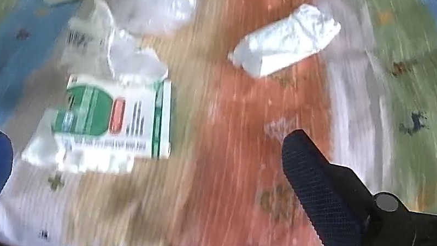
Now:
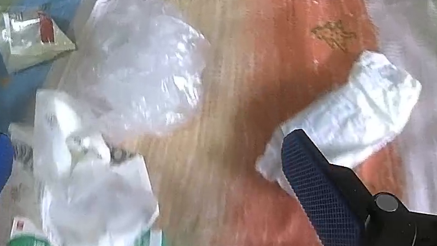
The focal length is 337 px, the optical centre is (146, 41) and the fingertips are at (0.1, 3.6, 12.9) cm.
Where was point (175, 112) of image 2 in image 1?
[177, 24]
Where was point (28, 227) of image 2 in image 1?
[81, 79]
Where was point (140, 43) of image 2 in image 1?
out of view
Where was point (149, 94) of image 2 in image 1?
[161, 12]
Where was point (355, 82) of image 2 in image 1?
[293, 17]
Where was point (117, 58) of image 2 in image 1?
out of view
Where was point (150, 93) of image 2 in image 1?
[162, 11]
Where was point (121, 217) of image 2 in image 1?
[146, 70]
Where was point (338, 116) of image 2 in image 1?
[281, 34]
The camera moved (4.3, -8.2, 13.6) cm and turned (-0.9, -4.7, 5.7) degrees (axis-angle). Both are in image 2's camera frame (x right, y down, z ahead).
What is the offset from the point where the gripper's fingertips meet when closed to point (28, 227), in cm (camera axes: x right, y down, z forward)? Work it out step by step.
Same point in image 1: (81, 79)
Lens distortion: too large to triangulate
Estimated depth ≈ 18.1 cm
Right of the camera ≈ -7.5 cm
Down from the camera ≈ 11.8 cm
Offset = (right, down, depth) - fingertips = (-7.5, 11.8, 18.1) - (0.1, 3.6, 12.9) = (-7.6, 8.2, 5.2) cm
Between the fingers? no
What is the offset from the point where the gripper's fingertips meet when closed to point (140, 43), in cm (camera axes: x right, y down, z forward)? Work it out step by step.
Same point in image 1: out of view, so can't triangulate
Estimated depth ≈ 21.2 cm
Right of the camera = (x - centre x) * depth / focal length = (140 - 146) * 21.2 / 337 = -0.4 cm
Down from the camera = (y - centre y) * depth / focal length = (43 - 41) * 21.2 / 337 = 0.1 cm
Offset = (right, down, depth) - fingertips = (-0.4, 0.1, 21.2) - (0.1, 3.6, 12.9) = (-0.5, -3.5, 8.3) cm
Between the fingers? no
